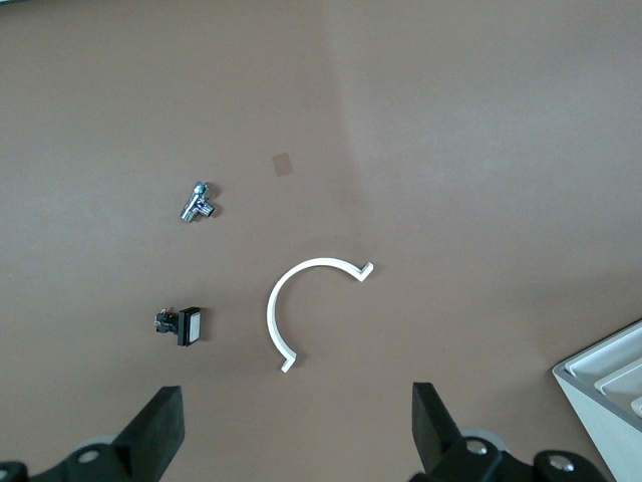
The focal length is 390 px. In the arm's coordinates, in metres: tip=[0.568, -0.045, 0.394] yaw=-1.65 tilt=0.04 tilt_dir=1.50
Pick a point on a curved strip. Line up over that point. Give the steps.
Curved strip: at (342, 265)
Spot straight below the gripper: (327, 264)
Gap right in the image: about 0.021 m
Gap up in the image: about -0.001 m
Image right, in the arm's axes = (cos(yaw), sin(yaw)) = (cos(-1.65), sin(-1.65)) = (-0.079, -0.997)
Image up, in the arm's axes = (-sin(yaw), cos(yaw)) = (0.997, -0.079)
Move = gap right * image right + gap up * image up = 0.021 * (-0.079, -0.997) + (-0.001) * (0.997, -0.079) = (-0.003, -0.021) m
New position = tip + move = (0.568, -0.045) + (-0.003, -0.021) = (0.565, -0.066) m
Distance to move = sqrt((-0.003)^2 + (-0.021)^2) = 0.021 m
Already lined up (within 0.02 m)? 0.021 >= 0.02, so no
